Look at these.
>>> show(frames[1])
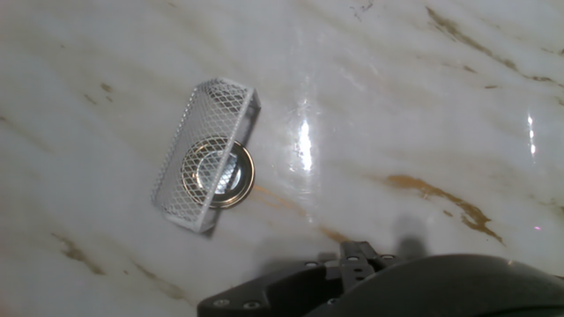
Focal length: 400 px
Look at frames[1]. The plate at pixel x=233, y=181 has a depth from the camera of 13.5 inches.
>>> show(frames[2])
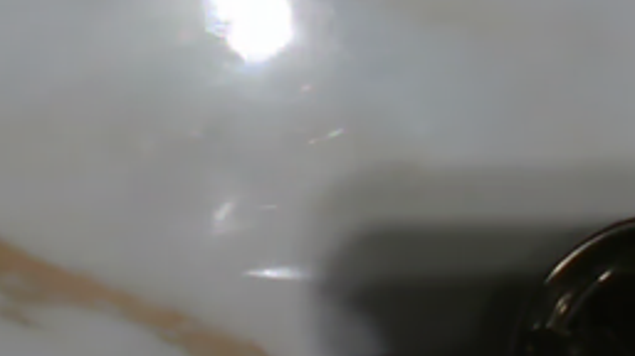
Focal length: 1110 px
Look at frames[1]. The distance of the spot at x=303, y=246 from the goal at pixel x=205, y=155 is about 4.5 inches.
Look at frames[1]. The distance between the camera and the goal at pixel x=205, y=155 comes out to 13.6 inches.
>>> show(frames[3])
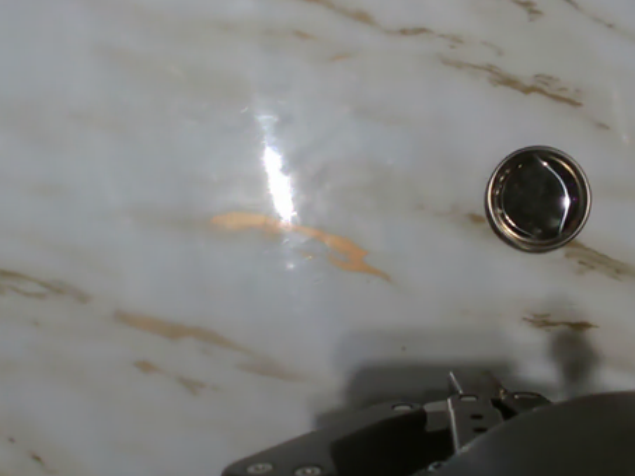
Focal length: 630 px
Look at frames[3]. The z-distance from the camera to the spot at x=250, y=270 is 14.5 inches.
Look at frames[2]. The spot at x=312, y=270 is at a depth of 8.6 inches.
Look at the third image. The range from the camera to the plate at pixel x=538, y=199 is 14.4 inches.
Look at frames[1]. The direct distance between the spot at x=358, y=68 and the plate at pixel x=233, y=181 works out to 5.9 inches.
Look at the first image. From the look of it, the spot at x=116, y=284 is 13.3 inches from the camera.
